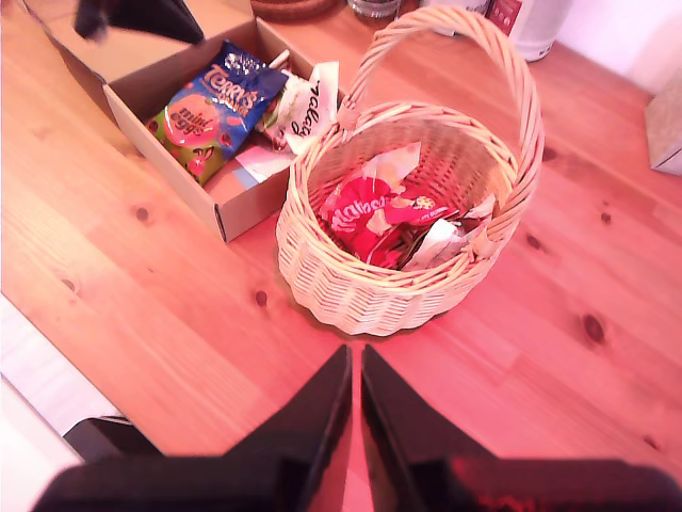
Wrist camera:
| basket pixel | (362, 289) |
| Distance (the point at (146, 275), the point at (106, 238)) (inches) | 2.4 |
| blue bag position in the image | (229, 86) |
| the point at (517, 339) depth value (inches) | 18.4 |
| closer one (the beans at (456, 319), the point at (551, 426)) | Beans not found |
